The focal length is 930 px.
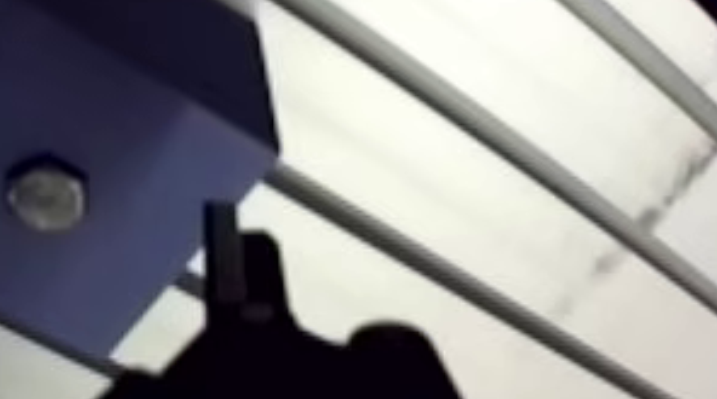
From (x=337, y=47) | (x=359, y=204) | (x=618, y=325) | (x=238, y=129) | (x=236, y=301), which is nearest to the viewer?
(x=236, y=301)

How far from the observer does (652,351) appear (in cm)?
36.1

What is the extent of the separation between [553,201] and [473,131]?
0.039 m

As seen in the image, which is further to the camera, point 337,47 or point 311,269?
point 311,269

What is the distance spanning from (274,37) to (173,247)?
79 mm

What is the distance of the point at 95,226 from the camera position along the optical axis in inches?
7.99

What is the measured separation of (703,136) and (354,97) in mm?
125

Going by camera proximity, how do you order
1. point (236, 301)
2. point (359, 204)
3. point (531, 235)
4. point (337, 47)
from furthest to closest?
point (531, 235) → point (359, 204) → point (337, 47) → point (236, 301)

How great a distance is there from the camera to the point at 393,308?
0.324m

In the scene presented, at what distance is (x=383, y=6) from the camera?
0.850 ft

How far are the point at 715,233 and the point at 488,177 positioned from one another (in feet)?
0.331

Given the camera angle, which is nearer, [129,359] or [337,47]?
[337,47]

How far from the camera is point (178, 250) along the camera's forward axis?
209mm

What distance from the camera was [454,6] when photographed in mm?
263

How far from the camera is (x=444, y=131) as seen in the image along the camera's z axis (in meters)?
0.287

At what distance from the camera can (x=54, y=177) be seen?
7.54 inches

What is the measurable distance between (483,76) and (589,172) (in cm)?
5.6

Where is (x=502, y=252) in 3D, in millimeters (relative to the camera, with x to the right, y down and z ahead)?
(50, 18, 318)

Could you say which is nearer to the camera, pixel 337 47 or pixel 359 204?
pixel 337 47

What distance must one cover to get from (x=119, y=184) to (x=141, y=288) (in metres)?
0.029

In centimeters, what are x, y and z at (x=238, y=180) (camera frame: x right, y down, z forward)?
(-2.6, -0.4, 20.1)

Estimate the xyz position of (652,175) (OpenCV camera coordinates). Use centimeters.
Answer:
(10.2, -0.7, 31.0)

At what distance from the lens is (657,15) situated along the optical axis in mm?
276
